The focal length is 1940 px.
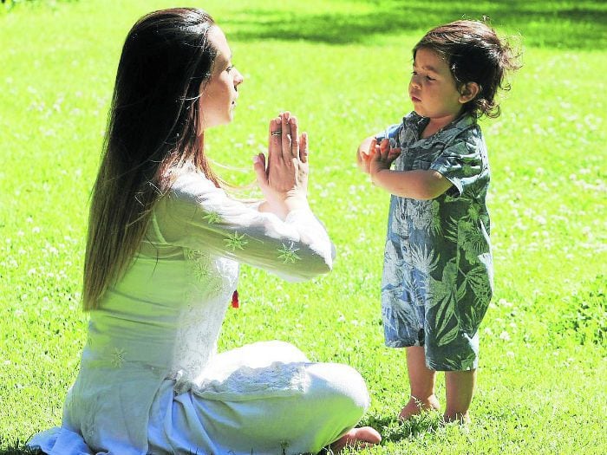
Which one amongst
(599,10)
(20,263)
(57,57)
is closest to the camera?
(20,263)

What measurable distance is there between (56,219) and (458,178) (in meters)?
6.60

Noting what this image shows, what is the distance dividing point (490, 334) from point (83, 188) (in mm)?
5406

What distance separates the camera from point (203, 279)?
7.44 metres

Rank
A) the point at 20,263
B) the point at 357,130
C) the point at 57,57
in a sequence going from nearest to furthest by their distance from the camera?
1. the point at 20,263
2. the point at 357,130
3. the point at 57,57

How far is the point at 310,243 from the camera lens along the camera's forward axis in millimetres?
7201

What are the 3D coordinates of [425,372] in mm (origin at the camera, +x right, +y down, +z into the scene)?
(553, 657, 8820)

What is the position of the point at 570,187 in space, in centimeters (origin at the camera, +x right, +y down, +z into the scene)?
(232, -35, 1689)

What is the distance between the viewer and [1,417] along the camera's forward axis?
866cm

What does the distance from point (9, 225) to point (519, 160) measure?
605 cm

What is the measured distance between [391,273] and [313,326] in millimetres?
2381

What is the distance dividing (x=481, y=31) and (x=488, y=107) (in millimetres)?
340

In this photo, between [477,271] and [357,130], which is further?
[357,130]

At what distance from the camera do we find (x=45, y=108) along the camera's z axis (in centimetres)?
1998

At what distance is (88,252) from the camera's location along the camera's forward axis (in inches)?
295

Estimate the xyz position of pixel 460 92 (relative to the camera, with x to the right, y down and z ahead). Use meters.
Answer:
(0.66, -0.57, 8.21)

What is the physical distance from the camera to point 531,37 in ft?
104

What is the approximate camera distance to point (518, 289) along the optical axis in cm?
1248

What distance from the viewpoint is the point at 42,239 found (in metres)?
13.4

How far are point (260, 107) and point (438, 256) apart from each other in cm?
1290

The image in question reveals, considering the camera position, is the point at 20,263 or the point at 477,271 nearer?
the point at 477,271

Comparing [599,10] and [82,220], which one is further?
[599,10]

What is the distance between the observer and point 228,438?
7.42 metres
